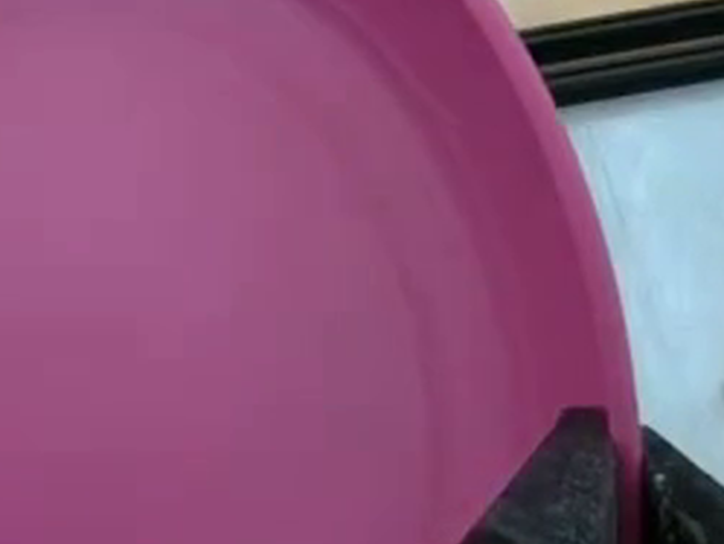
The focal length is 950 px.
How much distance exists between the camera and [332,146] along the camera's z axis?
135 millimetres

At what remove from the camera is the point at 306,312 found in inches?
5.40

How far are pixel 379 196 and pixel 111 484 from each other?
2.36 inches

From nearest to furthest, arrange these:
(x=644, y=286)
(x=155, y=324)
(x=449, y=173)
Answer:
(x=449, y=173) < (x=155, y=324) < (x=644, y=286)

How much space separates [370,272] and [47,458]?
59mm

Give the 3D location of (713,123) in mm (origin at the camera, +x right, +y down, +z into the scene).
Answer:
(212, -90, 544)

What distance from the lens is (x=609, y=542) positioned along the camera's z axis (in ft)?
0.245

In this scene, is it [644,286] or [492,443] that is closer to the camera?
[492,443]

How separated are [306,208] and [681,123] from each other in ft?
1.531

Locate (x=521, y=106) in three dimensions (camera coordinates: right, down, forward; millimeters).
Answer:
(18, -18, 103)

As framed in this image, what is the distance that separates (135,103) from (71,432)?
1.98 inches

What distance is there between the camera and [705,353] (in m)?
0.431

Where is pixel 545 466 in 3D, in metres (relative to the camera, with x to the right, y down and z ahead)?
(0.017, 0.018, 0.086)

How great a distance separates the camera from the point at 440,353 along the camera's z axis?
0.130m

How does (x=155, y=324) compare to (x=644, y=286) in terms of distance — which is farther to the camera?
(x=644, y=286)

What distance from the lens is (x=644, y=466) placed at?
8.9 centimetres

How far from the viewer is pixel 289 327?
13.8 centimetres

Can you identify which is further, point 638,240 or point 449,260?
point 638,240

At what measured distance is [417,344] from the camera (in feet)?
0.430

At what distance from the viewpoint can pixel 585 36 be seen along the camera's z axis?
2.019 ft

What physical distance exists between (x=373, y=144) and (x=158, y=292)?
1.57 inches

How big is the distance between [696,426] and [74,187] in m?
0.329

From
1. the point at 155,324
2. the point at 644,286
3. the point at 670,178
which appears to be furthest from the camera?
the point at 670,178
